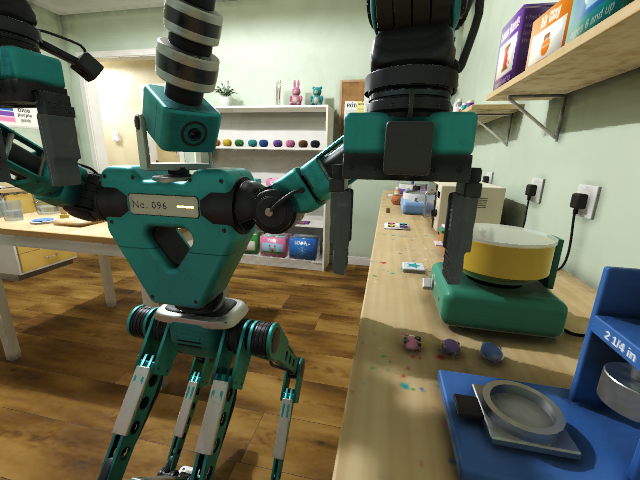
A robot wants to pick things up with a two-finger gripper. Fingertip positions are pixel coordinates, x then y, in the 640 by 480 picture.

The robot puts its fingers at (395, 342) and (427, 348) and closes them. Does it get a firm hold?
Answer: Yes

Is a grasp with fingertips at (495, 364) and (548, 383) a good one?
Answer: No

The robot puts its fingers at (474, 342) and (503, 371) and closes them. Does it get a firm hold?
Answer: Yes

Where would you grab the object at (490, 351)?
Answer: [[472, 350], [510, 362]]

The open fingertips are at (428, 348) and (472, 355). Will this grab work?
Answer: Yes

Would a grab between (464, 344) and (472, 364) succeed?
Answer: No

